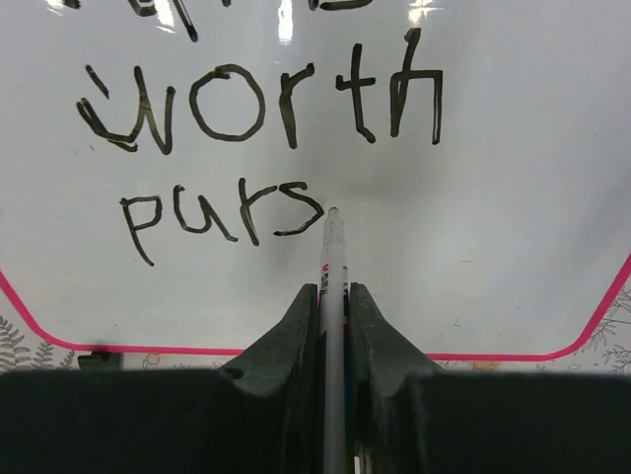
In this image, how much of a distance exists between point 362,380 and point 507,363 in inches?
10.26

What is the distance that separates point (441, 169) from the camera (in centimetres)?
19.0

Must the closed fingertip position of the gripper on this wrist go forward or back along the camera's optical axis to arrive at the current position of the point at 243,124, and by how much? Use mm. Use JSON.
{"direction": "forward", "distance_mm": 32}

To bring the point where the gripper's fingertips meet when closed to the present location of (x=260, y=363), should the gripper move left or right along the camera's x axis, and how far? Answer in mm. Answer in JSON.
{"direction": "left", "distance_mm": 17}

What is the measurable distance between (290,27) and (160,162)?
83 mm

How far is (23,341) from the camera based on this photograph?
308 millimetres

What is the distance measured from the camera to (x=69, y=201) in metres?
0.21

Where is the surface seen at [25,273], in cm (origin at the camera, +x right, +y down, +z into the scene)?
(-15.9, 2.0, 24.1)

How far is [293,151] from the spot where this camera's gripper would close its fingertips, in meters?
0.07

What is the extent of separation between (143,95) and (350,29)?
8.6cm

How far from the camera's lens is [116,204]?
20.9 centimetres

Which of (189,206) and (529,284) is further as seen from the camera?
(529,284)

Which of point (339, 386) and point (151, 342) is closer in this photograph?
point (339, 386)

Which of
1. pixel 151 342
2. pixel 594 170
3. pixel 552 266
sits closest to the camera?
pixel 594 170

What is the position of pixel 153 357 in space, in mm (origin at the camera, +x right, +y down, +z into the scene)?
(-114, 85, 303)

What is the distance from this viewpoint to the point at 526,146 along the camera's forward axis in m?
0.18

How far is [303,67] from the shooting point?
165mm

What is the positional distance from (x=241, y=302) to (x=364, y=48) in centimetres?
15.4

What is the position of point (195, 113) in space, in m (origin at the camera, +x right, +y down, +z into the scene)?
(-0.049, -0.051, 0.179)

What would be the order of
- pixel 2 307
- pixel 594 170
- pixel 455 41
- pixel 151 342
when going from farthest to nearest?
pixel 2 307 → pixel 151 342 → pixel 594 170 → pixel 455 41

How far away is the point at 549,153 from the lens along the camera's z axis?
0.600 feet

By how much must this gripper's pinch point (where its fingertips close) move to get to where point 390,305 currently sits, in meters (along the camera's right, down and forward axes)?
(0.038, 0.020, 0.100)

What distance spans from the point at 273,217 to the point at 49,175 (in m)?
0.10

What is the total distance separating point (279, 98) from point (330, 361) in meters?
0.11

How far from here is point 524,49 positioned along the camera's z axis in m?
0.16

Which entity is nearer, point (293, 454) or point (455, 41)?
point (293, 454)

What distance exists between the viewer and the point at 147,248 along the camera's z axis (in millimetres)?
227
